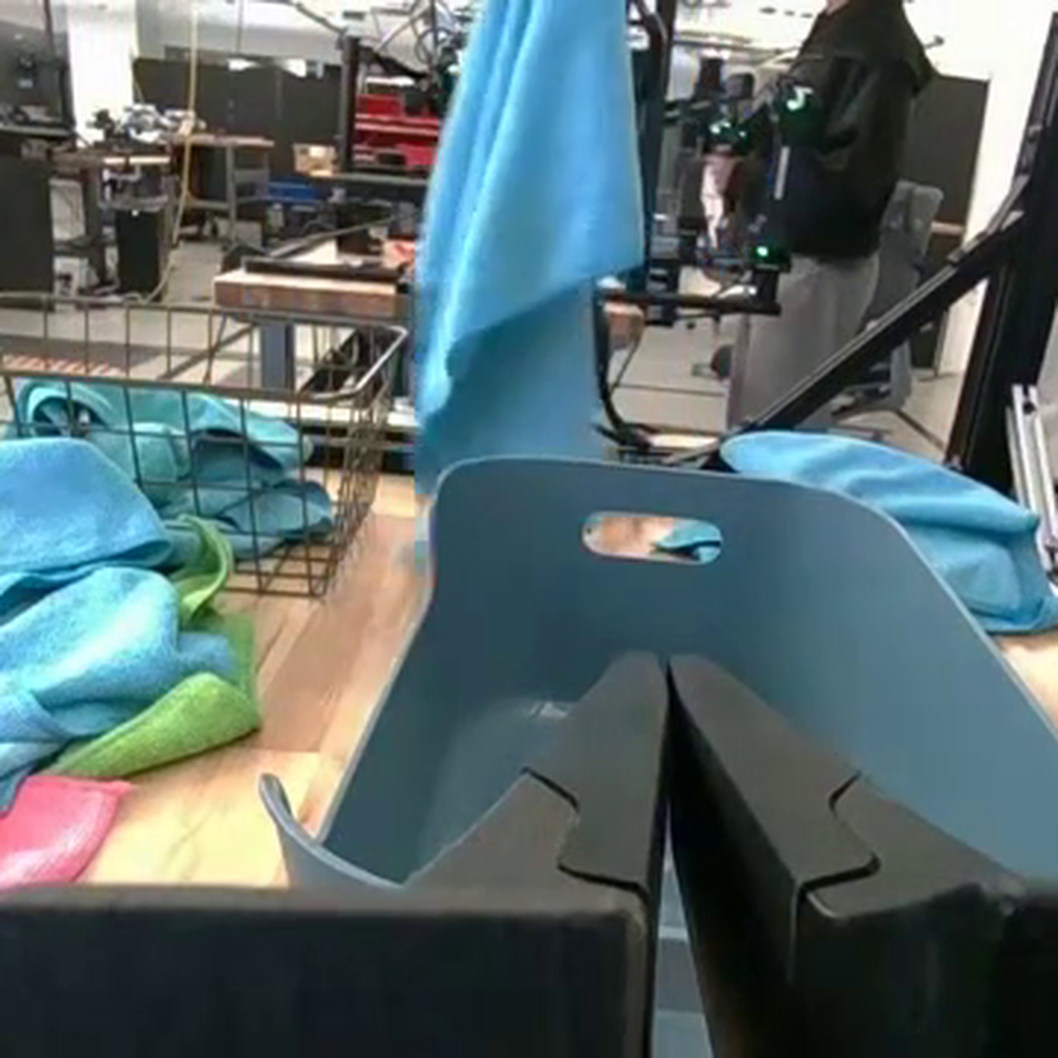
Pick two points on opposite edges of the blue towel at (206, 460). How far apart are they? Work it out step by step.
Physical span ~ 16.6 cm
Opposite edges: (50, 379), (329, 524)
Span in pixels = sqrt((329 - 50)**2 + (524 - 379)**2) = 314 px
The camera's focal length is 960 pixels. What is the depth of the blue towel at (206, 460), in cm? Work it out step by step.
Depth = focal length * physical span / span in pixels = 960 * 16.6 / 314 = 50.8 cm
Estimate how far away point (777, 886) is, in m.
0.07
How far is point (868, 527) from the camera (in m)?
0.38
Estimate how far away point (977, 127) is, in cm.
457.0
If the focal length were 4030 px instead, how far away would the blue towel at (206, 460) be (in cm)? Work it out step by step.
Depth = focal length * physical span / span in pixels = 4030 * 16.6 / 314 = 213.1 cm
